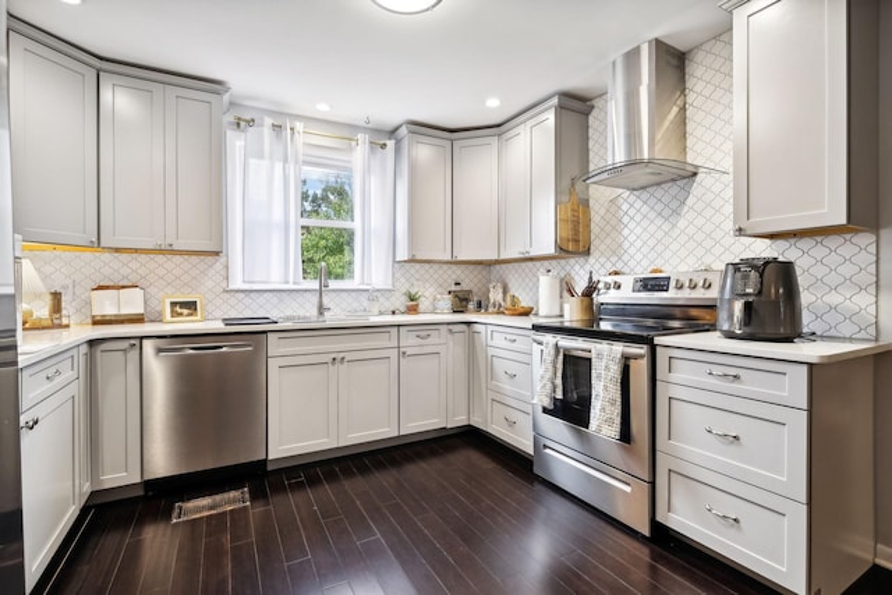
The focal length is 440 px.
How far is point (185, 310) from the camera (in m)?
3.006
